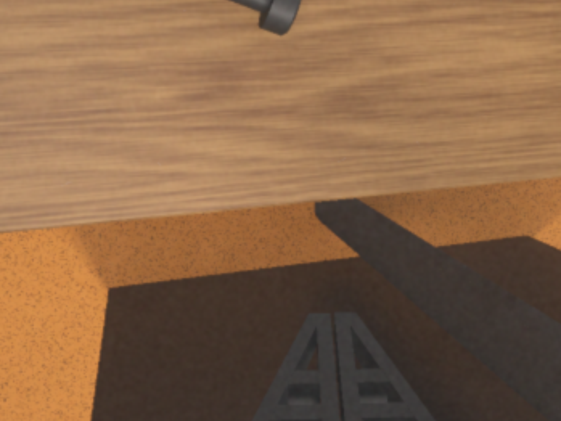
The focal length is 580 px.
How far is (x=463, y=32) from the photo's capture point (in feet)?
1.412

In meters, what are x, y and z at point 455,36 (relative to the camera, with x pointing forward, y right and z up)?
(0.430, 0.129, 0.129)

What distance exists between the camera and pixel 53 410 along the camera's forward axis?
1.294 meters

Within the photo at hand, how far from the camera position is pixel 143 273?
1268mm

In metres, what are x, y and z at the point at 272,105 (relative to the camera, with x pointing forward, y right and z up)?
(0.411, -0.006, 0.074)

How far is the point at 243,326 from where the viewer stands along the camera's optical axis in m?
1.039

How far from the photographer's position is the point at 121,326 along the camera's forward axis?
106.4 centimetres

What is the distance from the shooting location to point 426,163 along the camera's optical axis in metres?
0.449

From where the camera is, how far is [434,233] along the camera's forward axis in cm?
140.8

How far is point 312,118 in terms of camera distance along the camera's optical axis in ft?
1.377

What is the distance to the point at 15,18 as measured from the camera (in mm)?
363

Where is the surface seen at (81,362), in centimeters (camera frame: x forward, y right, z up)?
(128.2, -43.6, -33.2)
